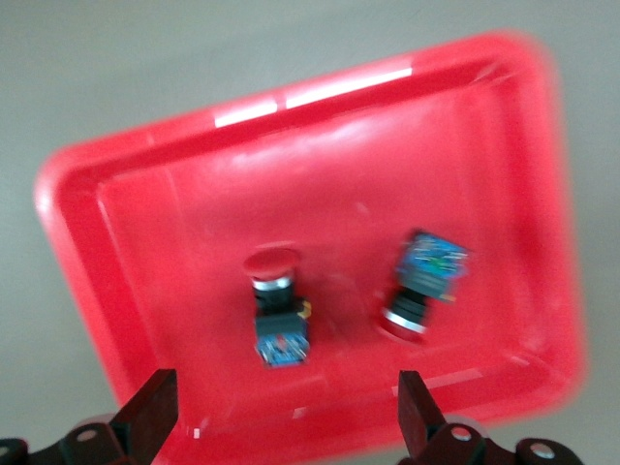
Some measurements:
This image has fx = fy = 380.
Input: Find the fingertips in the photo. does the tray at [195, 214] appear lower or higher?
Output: higher
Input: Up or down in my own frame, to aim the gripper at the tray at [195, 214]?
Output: up
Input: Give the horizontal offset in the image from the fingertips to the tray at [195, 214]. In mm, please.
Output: left 77 mm
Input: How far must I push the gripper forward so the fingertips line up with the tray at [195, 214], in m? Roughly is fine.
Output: 0.12 m
